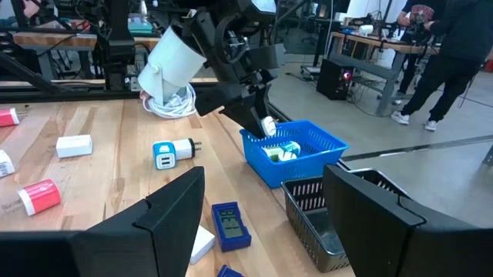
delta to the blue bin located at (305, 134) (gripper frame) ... Right 11 centimetres, down 11 centimetres, forward 37 centimetres.
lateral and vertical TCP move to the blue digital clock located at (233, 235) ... Left 2 centimetres, down 15 centimetres.
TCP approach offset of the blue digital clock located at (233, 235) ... 14 centimetres.
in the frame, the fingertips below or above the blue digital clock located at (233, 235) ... Above.
